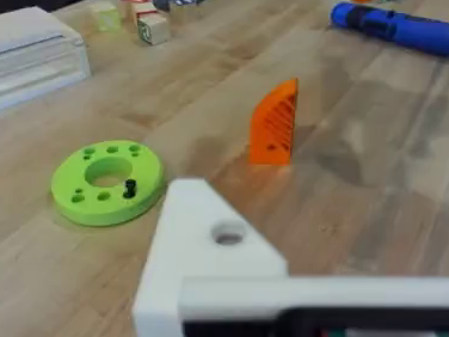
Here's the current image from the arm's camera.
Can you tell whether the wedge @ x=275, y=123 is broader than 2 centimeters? Yes
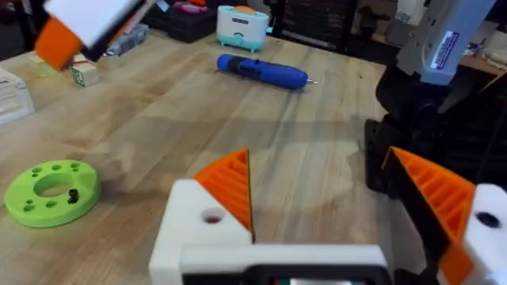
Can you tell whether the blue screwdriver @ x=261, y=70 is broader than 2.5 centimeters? Yes
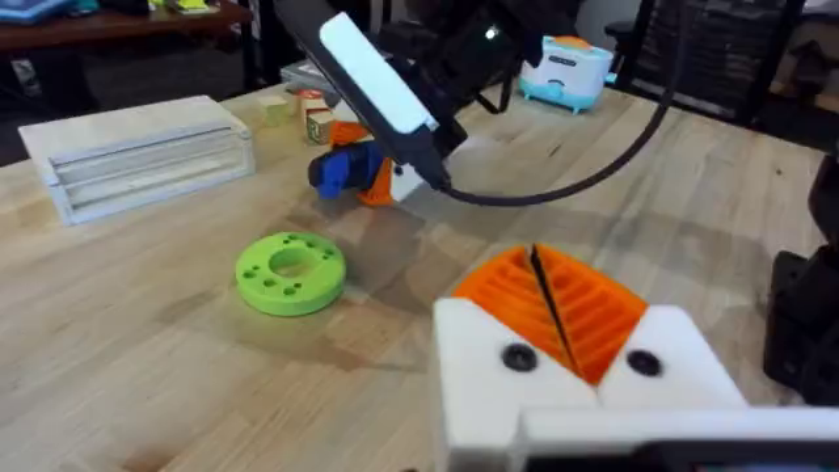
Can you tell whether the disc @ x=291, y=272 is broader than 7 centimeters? Yes
